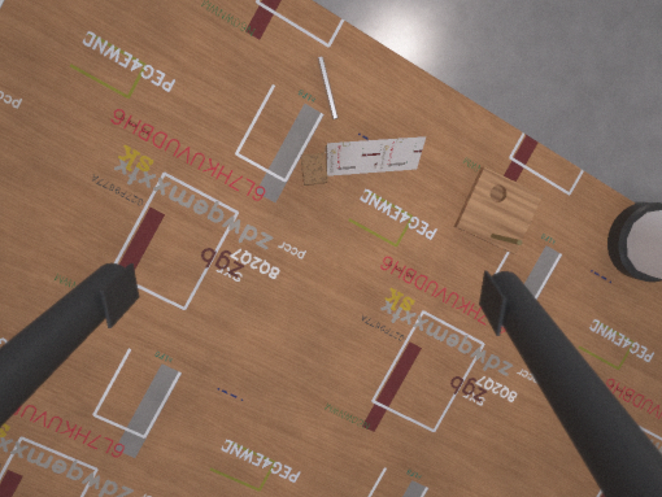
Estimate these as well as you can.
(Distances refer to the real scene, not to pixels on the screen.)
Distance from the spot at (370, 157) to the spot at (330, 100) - 0.072 m
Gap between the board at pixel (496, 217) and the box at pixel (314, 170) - 0.150 m
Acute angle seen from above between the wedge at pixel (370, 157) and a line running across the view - 5 degrees
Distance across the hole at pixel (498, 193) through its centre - 0.019 m
